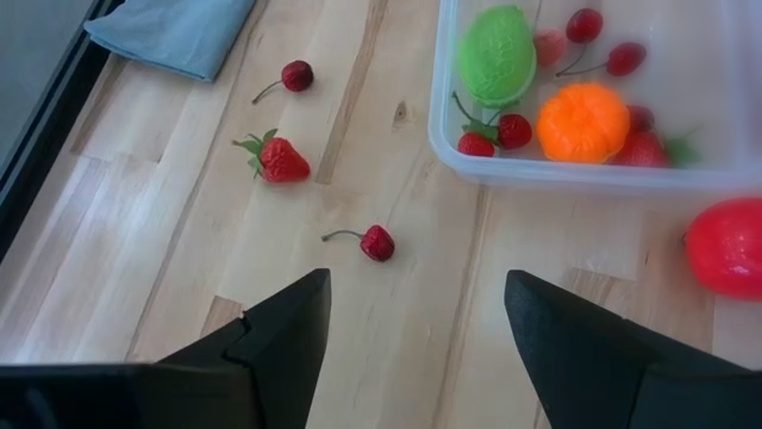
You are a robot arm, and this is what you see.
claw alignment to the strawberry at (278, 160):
Left by 8 cm, up by 0 cm.
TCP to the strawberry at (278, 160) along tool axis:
17 cm.
